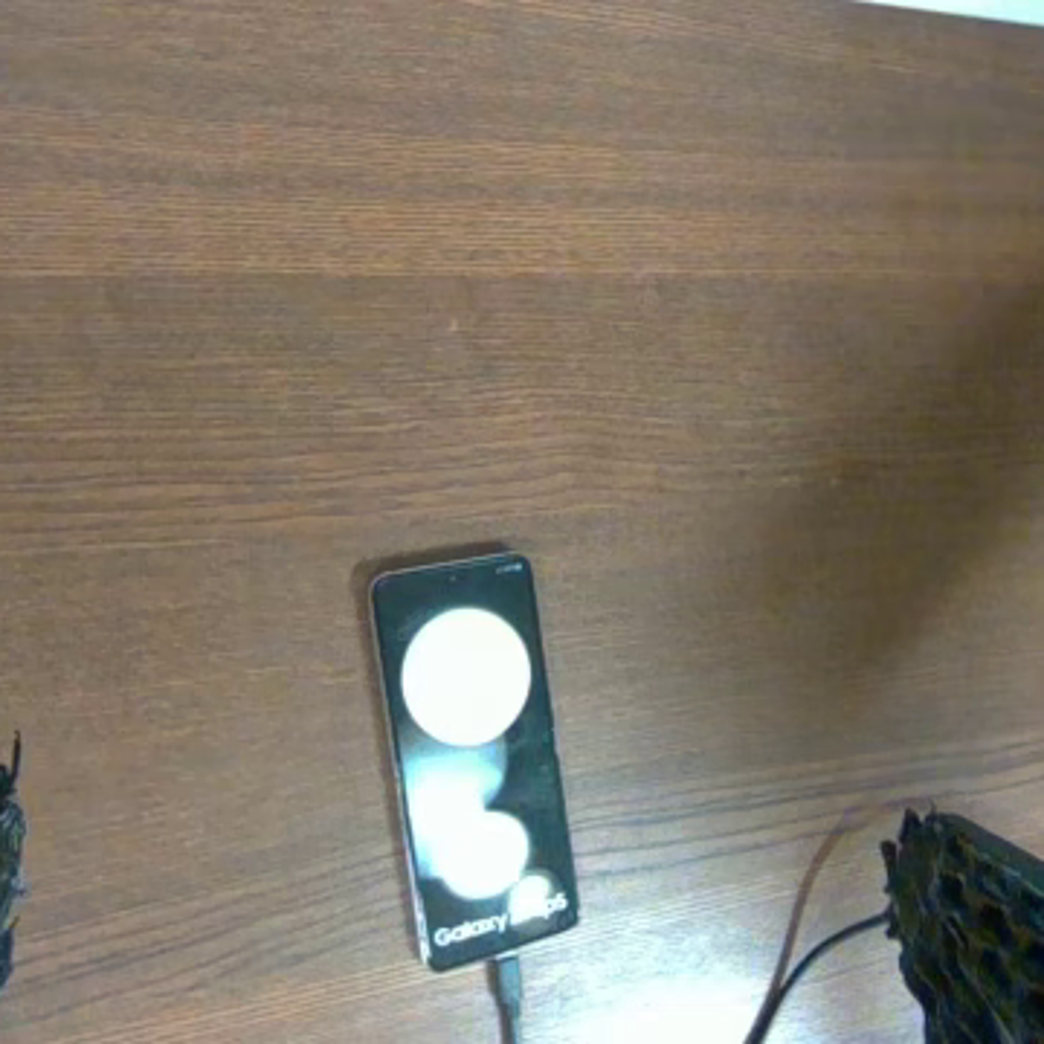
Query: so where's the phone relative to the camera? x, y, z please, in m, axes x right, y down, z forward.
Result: (-0.007, 0.035, 0.391)
